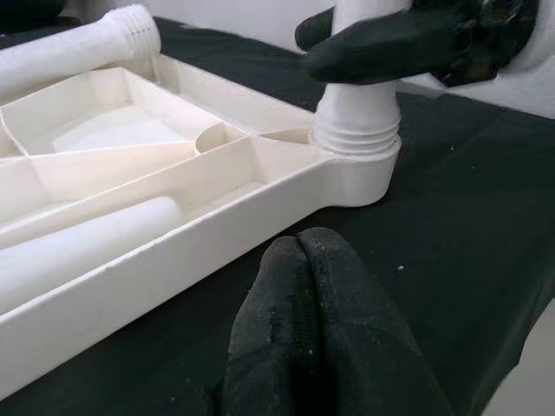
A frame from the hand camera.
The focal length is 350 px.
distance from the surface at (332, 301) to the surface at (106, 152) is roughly 156 mm
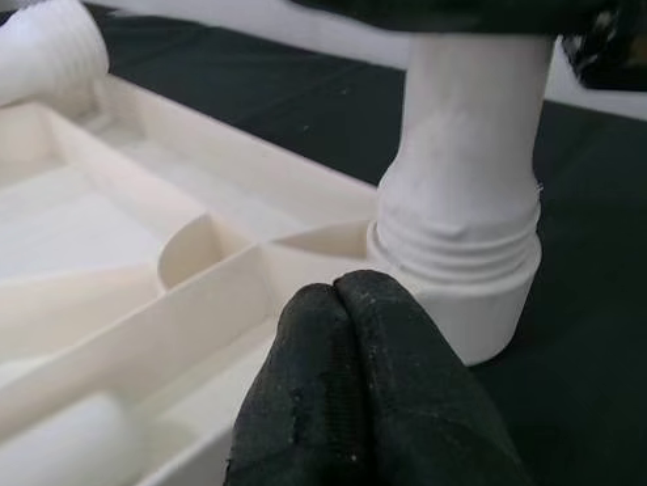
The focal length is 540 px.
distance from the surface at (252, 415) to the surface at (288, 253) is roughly 91 mm
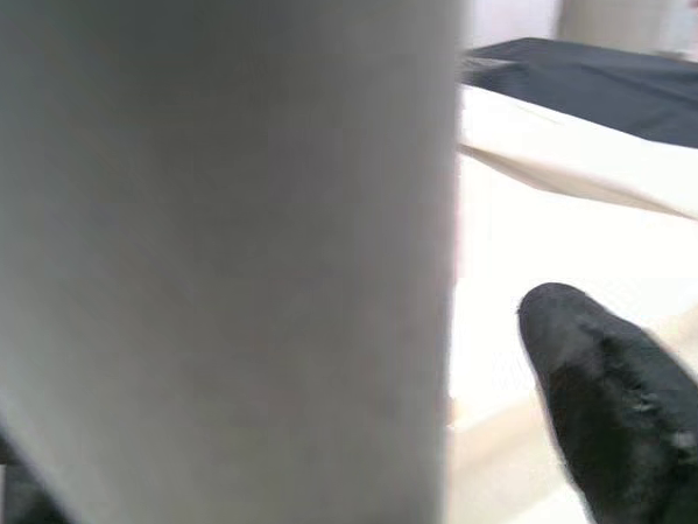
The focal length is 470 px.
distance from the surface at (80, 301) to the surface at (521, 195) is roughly 285 mm
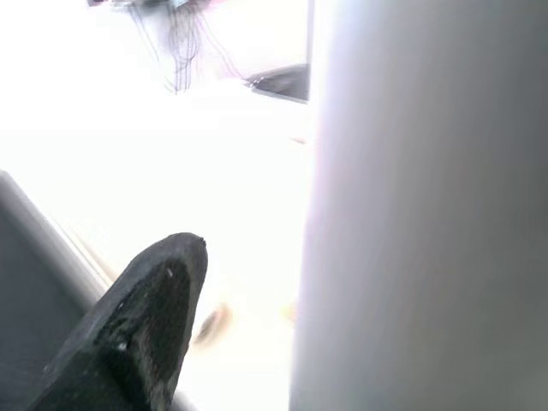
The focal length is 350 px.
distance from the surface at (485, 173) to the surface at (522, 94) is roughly 39 mm
